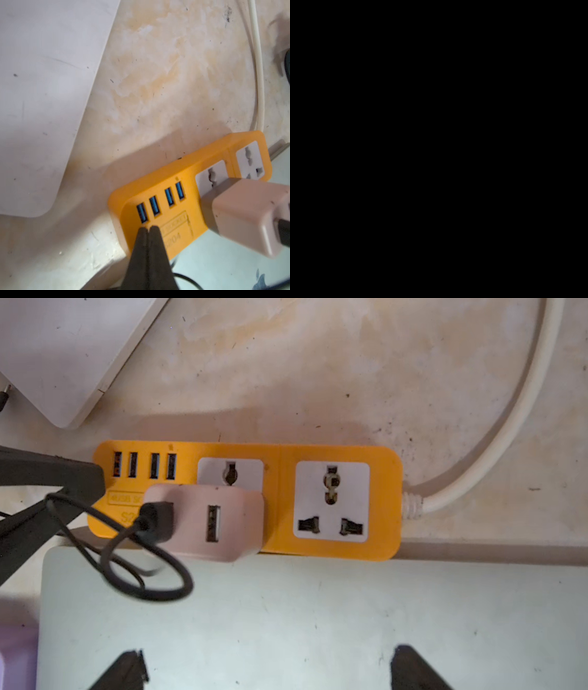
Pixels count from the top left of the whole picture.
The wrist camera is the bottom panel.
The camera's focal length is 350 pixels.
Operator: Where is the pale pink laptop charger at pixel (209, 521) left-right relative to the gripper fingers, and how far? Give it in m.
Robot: left: 0.020 m
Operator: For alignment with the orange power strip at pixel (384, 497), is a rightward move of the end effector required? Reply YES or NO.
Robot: YES
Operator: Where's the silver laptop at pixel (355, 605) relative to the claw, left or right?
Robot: right
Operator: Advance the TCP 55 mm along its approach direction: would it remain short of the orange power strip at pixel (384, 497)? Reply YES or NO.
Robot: YES
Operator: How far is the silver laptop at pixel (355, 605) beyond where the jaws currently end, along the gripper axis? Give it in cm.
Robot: 6.5 cm
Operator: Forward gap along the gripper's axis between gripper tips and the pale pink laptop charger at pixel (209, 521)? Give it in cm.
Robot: 4.4 cm
